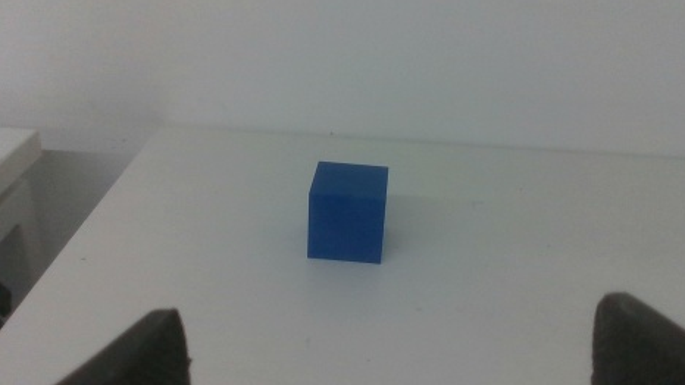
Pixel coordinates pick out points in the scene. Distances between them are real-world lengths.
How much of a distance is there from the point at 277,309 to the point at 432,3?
12.31 inches

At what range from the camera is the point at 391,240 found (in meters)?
0.49

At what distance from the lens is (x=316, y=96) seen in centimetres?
63.0

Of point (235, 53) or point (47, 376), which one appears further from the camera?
point (235, 53)

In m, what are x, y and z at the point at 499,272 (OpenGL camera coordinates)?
(0.108, -0.055, -0.456)

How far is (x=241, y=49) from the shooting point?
2.012 feet

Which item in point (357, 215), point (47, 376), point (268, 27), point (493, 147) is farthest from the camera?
point (493, 147)

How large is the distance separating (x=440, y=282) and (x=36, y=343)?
0.802 feet

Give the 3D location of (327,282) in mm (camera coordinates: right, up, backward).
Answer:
(-10, -60, -441)

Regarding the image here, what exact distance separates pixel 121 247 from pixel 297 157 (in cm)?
19.0

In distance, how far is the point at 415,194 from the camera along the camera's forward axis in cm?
55.3

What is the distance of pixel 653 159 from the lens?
63.0 cm

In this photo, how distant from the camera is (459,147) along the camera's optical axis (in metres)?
0.64

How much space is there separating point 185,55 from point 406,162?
0.741 feet

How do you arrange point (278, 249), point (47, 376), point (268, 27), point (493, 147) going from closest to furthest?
1. point (47, 376)
2. point (278, 249)
3. point (268, 27)
4. point (493, 147)

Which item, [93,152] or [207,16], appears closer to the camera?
[207,16]

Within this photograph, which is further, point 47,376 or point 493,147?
point 493,147

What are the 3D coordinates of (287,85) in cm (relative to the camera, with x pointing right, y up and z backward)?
(-5.2, 10.0, -62.7)

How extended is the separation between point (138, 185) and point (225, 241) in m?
0.12

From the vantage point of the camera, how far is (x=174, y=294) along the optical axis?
0.43 metres

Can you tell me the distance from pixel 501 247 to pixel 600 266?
0.07m

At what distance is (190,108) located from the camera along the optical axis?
64.6 cm

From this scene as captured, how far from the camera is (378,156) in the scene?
61.6 centimetres
